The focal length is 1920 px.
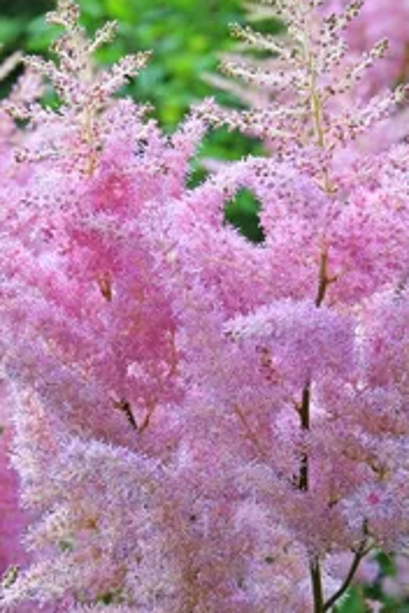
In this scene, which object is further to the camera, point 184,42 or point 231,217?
point 184,42

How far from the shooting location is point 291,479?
5.63 feet

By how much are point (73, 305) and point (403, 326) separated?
306mm

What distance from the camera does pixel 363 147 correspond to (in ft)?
9.27

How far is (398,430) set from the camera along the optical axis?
1.71 meters

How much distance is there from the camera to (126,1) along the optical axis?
4.39 meters

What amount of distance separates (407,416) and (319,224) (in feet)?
0.62

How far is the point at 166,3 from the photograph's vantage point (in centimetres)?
440

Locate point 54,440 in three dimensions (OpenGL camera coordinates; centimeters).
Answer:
(-14, -13, -181)

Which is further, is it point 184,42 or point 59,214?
point 184,42

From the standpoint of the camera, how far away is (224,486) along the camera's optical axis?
1.70m

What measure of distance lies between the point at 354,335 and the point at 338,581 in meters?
0.34

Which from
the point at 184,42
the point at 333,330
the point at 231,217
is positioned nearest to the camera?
the point at 333,330

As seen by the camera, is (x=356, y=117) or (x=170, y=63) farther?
(x=170, y=63)

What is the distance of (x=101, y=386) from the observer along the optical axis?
5.71 feet

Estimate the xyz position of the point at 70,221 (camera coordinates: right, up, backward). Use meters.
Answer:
(-0.12, 0.08, -1.77)

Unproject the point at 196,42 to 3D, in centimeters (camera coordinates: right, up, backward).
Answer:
(-2, 58, -432)

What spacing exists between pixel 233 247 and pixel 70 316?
0.16 m

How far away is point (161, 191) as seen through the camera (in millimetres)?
1795

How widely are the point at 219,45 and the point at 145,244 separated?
9.31ft

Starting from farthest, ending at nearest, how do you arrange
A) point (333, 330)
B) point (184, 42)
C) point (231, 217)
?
point (184, 42) → point (231, 217) → point (333, 330)

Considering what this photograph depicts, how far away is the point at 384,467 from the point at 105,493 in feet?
0.82

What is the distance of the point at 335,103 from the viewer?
115 inches
